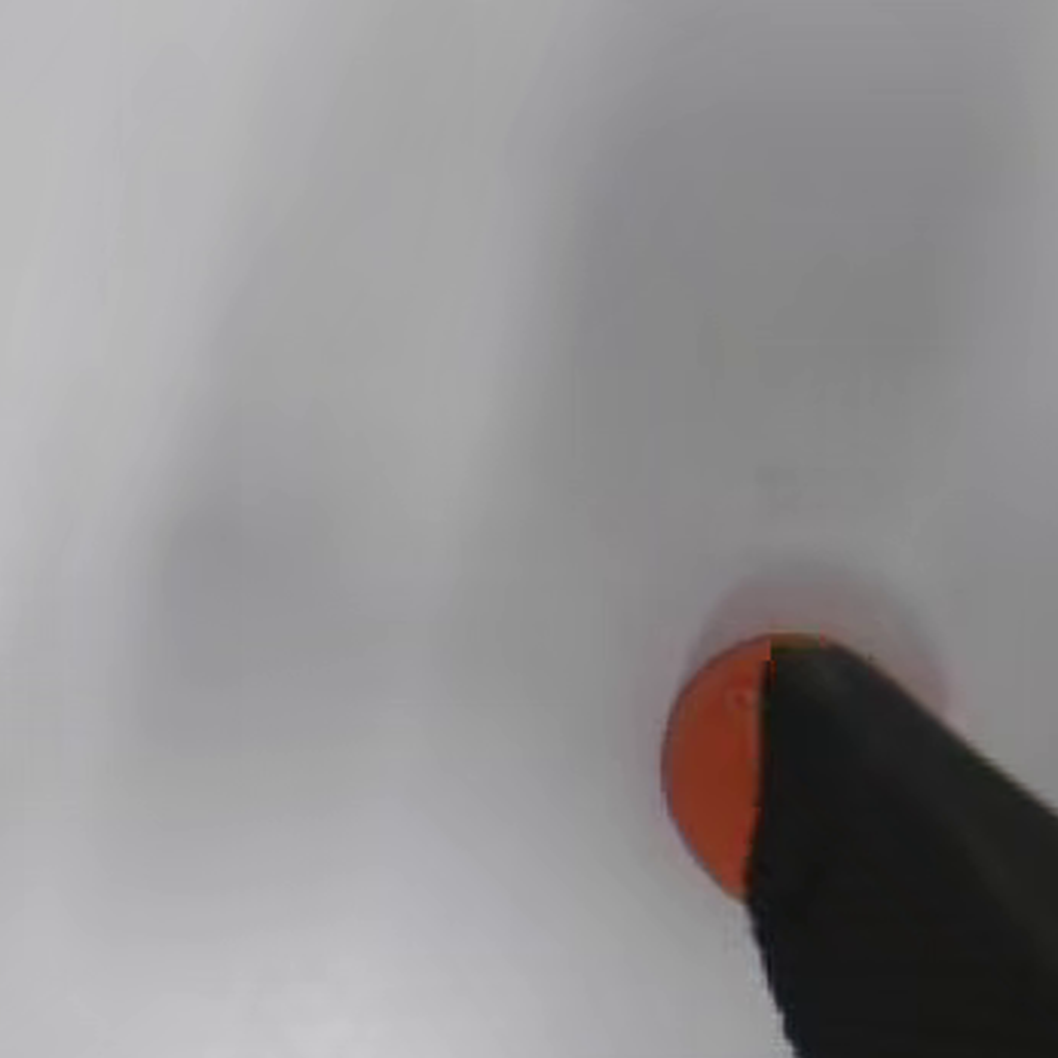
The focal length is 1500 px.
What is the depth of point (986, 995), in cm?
8.1
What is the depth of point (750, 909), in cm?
12.0
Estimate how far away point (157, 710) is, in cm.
17.7
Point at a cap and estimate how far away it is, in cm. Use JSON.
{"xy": [713, 759], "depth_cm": 16.6}
